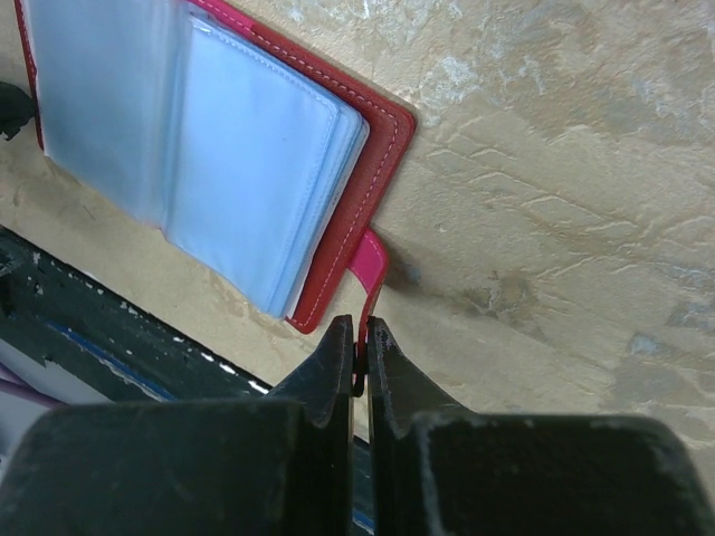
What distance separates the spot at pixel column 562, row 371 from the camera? 6 in
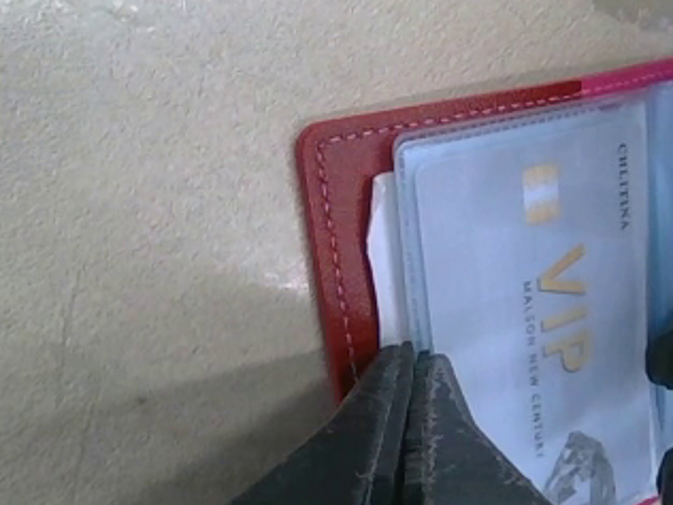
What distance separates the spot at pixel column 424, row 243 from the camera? 6 in
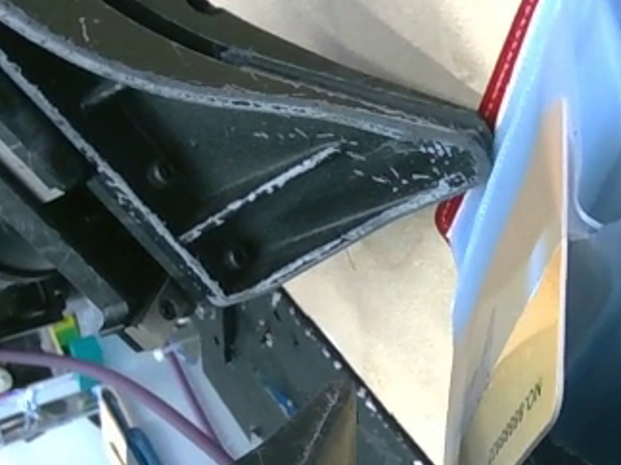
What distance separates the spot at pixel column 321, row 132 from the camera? 7 in
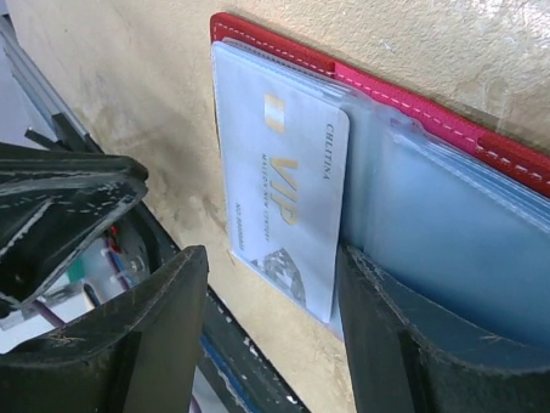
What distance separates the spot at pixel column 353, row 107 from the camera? 4 in
